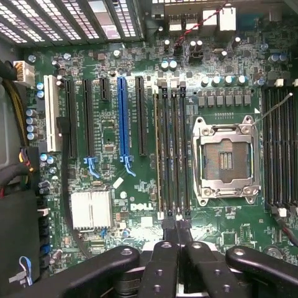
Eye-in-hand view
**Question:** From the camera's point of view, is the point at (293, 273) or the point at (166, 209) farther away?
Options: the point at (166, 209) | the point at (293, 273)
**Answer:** the point at (166, 209)

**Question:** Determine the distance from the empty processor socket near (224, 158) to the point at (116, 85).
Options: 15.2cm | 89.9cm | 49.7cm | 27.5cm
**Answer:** 15.2cm

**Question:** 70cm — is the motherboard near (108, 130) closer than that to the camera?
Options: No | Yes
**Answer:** Yes

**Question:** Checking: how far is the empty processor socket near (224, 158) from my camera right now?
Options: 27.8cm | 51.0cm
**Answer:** 27.8cm

